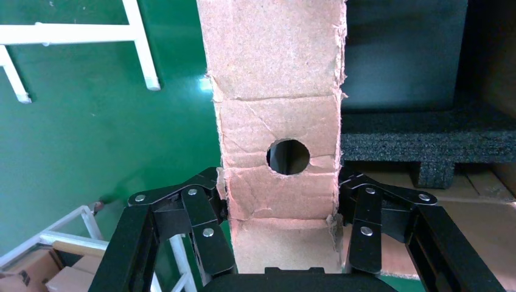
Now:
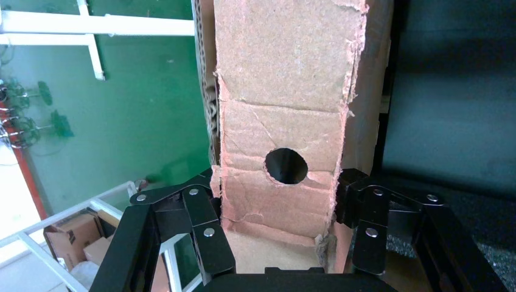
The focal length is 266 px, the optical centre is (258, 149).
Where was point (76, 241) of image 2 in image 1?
[32, 281]
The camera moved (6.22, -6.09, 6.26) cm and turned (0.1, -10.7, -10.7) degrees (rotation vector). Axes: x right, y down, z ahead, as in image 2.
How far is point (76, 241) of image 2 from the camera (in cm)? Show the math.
Same point in image 1: (32, 281)
Lens distortion: small
With the camera's turn undone = (32, 281) rotated by (-0.1, 10.7, 10.7) degrees = (89, 230)
Shift in x = 89 - 76 = 13 px
Pixels from centre = 89 - 258 = -169 px
Depth = (focal length × move right - pixels from centre × move ahead) / shift = (266 × 6.22 - (-169) × 6.26) / 13 = (1654.52 - (-1057.94)) / 13 = 2712.46 / 13 = 208.7 cm
